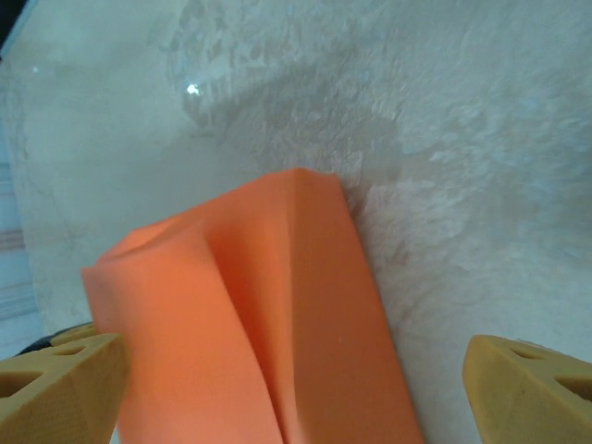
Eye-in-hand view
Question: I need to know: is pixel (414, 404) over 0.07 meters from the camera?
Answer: yes

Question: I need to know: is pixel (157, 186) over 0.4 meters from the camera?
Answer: no

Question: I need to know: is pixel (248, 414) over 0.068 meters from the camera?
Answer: yes

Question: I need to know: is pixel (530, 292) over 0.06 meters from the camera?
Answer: yes

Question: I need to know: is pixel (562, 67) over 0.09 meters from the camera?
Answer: yes

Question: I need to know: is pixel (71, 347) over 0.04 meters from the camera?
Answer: yes

